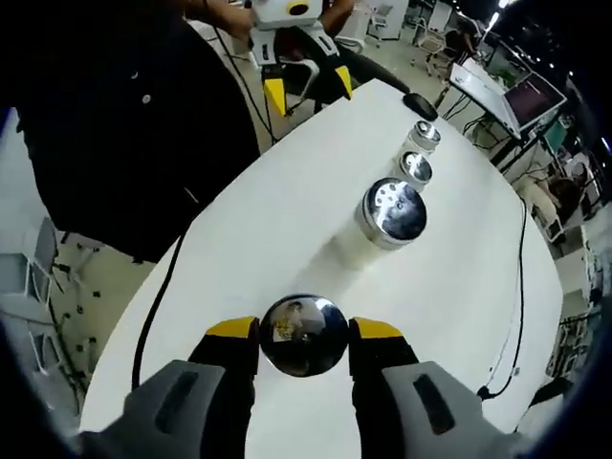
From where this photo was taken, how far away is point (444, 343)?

about 0.209 meters

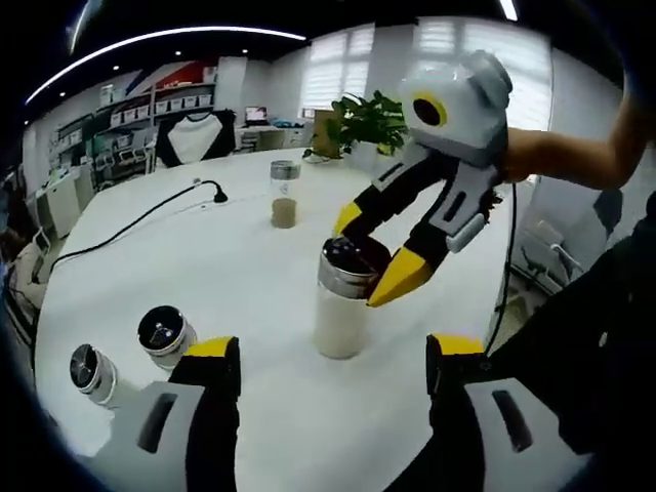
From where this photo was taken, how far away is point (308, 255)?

about 0.350 meters

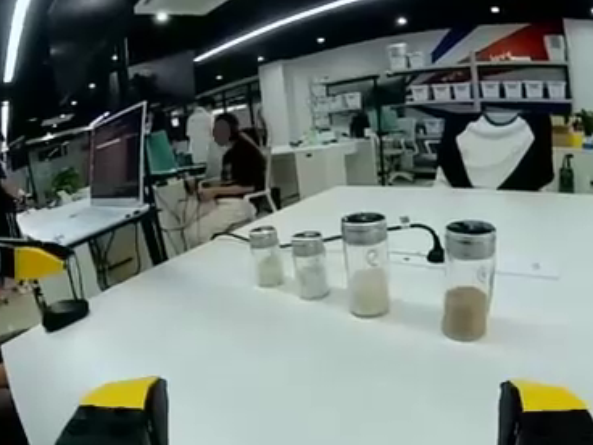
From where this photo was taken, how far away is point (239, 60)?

about 6.078 meters

